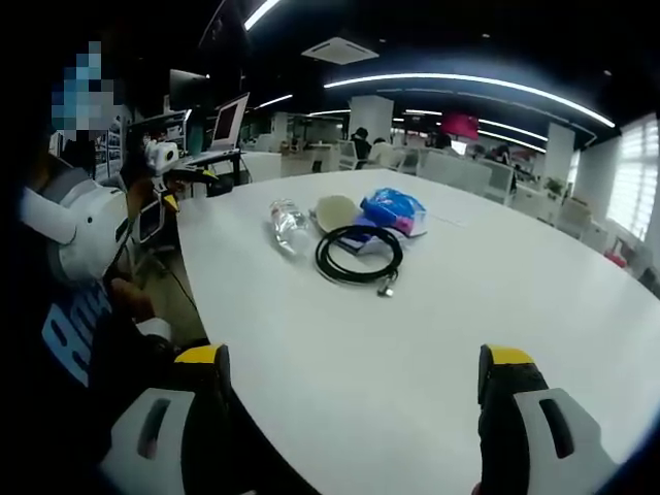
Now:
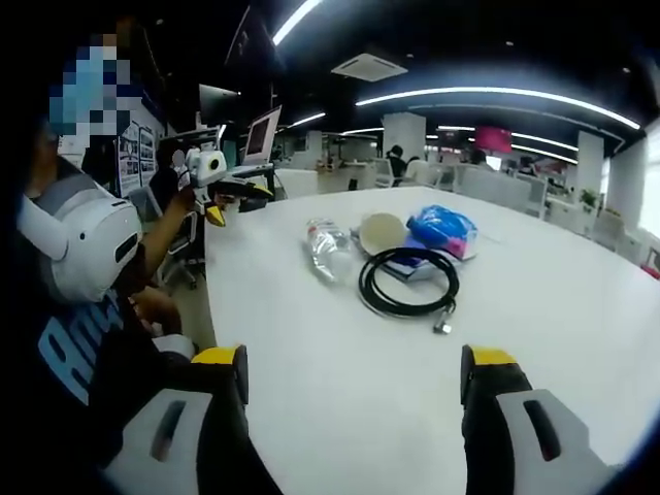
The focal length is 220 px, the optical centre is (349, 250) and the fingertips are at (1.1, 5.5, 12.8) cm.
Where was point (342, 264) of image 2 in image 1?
[301, 240]
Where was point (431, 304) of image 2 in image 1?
[376, 272]
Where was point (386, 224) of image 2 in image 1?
[340, 205]
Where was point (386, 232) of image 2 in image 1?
[340, 212]
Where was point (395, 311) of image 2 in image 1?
[346, 279]
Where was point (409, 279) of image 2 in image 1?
[359, 252]
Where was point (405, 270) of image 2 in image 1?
[356, 245]
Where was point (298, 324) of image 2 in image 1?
[264, 291]
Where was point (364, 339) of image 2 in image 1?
[319, 301]
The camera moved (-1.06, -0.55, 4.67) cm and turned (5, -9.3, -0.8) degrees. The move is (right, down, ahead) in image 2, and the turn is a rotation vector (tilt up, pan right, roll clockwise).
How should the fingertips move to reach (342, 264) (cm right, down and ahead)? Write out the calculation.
In image 1: (301, 240)
Lens distortion: small
With the camera's turn undone = (301, 240) rotated by (-5, 9.3, 0.8) degrees = (337, 259)
Shift in x = 337 - 342 = -5 px, too small to triangulate
Depth ~ 27.5 cm
Right of the camera = (x - centre x) * depth / focal length = (342 - 349) * 27.5 / 220 = -0.9 cm
Down from the camera = (y - centre y) * depth / focal length = (264 - 250) * 27.5 / 220 = 1.8 cm
Offset = (right, down, depth) - fingertips = (-0.9, 1.8, 27.5) - (1.1, 5.5, 12.8) = (-2.0, -3.7, 14.7) cm
Between the fingers? no
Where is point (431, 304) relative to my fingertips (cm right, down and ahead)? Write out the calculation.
In image 1: (376, 272)
Lens distortion: too large to triangulate
Depth ~ 23.1 cm
Right of the camera ~ 9.3 cm
Down from the camera ~ 6.1 cm
Offset = (right, down, depth) - fingertips = (9.3, 6.1, 23.1) - (1.1, 5.5, 12.8) = (8.2, 0.6, 10.3) cm
Between the fingers? no
